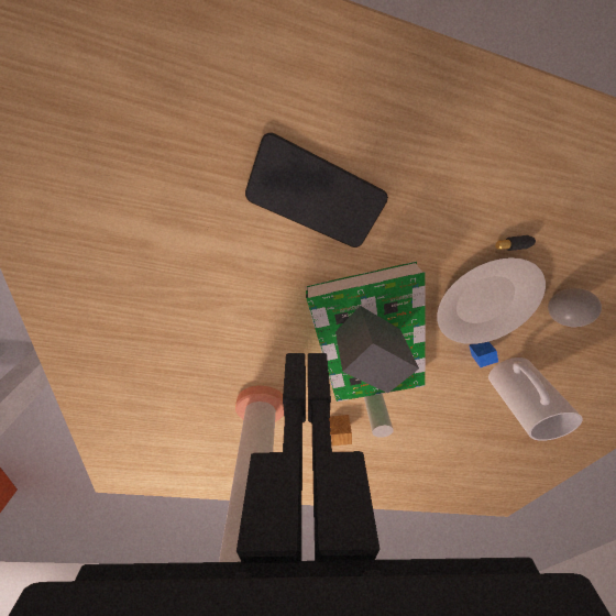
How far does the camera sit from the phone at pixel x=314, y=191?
30.2 centimeters
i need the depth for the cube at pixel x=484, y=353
42.8 centimeters
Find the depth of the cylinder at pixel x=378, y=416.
43.7 centimeters
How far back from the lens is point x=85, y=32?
23.2 centimeters
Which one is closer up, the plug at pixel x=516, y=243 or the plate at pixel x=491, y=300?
the plug
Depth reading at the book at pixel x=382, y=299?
35.9 centimeters
